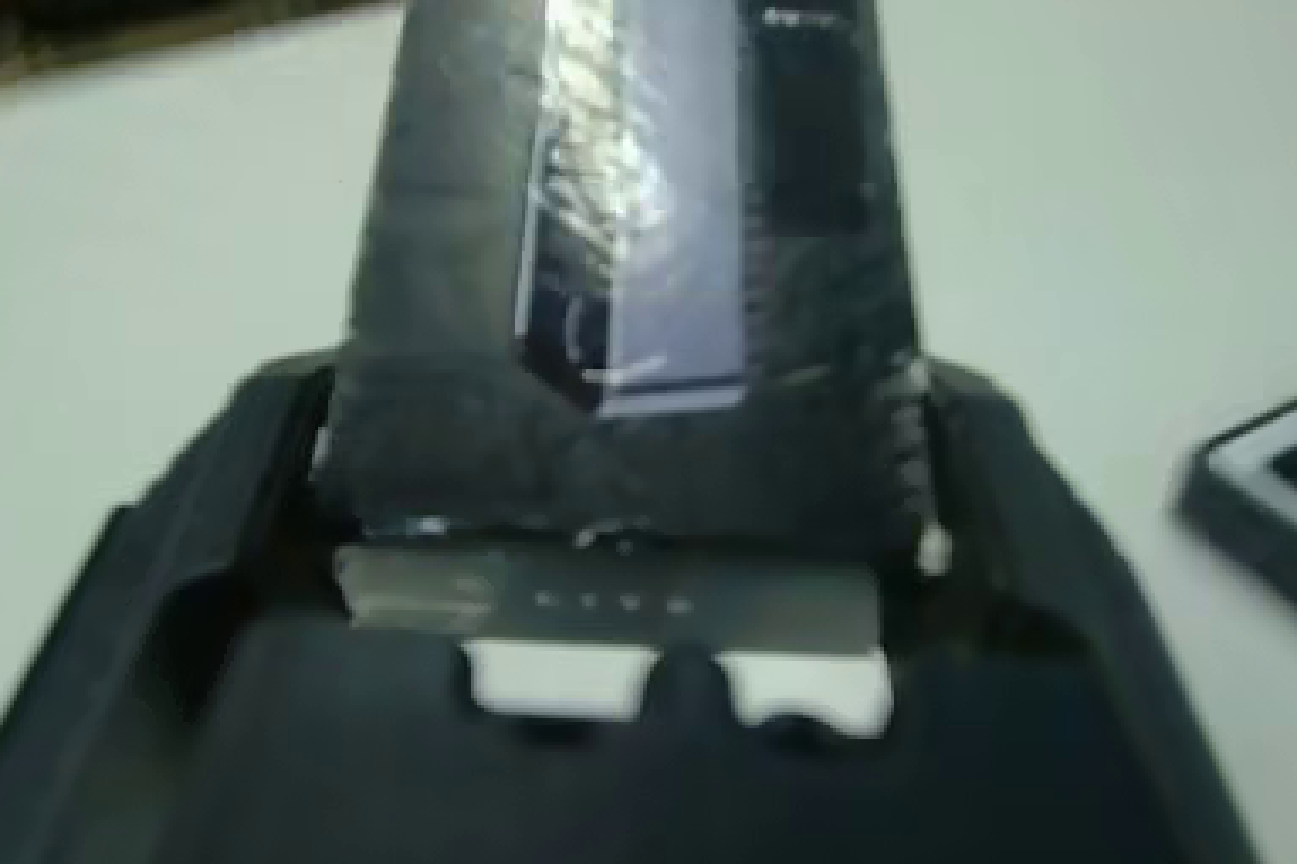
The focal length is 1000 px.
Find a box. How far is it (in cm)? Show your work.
Position in the image: (634, 310)
Edges: (383, 152), (893, 178)
Apparent size = sqrt((893 - 383)^2 + (178 - 152)^2) = 511 px
Actual size: about 5.4 cm
Depth = focal length * actual size / apparent size = 1000 * 5.4 / 511 = 10.6 cm
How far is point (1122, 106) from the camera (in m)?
0.390
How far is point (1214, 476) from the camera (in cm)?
23.8
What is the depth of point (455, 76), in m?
0.111
